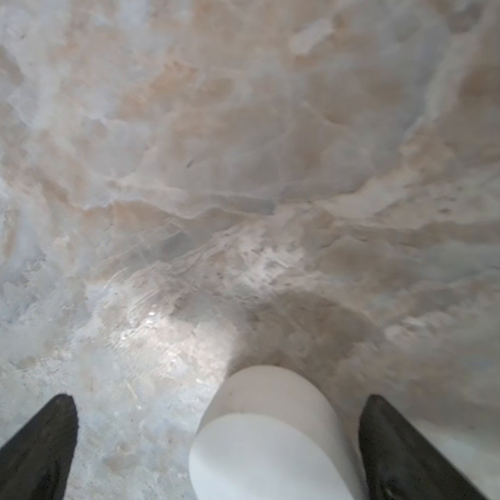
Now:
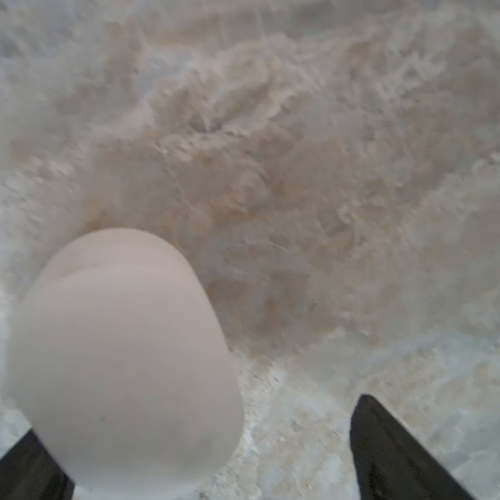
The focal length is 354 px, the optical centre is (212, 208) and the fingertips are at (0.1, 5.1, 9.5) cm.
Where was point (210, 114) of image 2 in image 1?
[131, 316]
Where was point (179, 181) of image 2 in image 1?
[126, 359]
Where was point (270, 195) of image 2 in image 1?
[189, 368]
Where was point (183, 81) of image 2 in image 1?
[111, 299]
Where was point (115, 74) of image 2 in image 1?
[78, 302]
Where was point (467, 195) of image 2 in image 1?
[394, 363]
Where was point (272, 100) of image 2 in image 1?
[167, 302]
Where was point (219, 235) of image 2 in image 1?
[161, 395]
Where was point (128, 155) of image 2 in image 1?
[95, 345]
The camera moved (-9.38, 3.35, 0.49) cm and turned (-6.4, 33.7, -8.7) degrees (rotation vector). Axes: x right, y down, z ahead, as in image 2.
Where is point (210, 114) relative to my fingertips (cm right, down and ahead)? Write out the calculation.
Same point in image 1: (131, 316)
Lens distortion: small
Without the rotation = (131, 316) rotated by (6.4, -33.7, 8.7) degrees = (-175, 270)
Shift in x = -175 − 210 = -385 px
Pixels from centre = -175 − 212 = -387 px
Depth = (focal length × move right − pixels from centre × move ahead) ÷ shift = (354 × (-9.38) − (-387) × 0.49) ÷ (-385) = (-3320.52 − (-189.63)) ÷ (-385) = -3130.89 ÷ (-385) = 8.1 cm
Right of the camera ≈ -0.1 cm
Down from the camera ≈ -2.0 cm
From the fingertips = (right, down, depth) − fingertips = (-0.1, -2.0, 8.1) − (0.1, 5.1, 9.5) = (-0.2, -7.1, -1.4) cm
Between the fingers? no
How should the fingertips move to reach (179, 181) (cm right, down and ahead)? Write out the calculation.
Same point in image 1: (126, 359)
Lens distortion: small
Without the rotation = (126, 359) rotated by (6.4, -33.7, 8.7) degrees = (-192, 329)
Shift in x = -192 − 179 = -371 px
Pixels from centre = -192 − 212 = -404 px
Depth = (focal length × move right − pixels from centre × move ahead) ÷ shift = (354 × (-9.38) − (-404) × 0.49) ÷ (-371) = (-3320.52 − (-197.96)) ÷ (-371) = -3122.56 ÷ (-371) = 8.4 cm
Right of the camera = (x − centre x) × depth ÷ focal length = (179 − 212) × 8.4 ÷ 354 = -0.8 cm
Down from the camera = (y − centre y) × depth ÷ focal length = (181 − 208) × 8.4 ÷ 354 = -0.6 cm
From the fingertips = (right, down, depth) − fingertips = (-0.8, -0.6, 8.4) − (0.1, 5.1, 9.5) = (-0.9, -5.7, -1.1) cm
Between the fingers? no
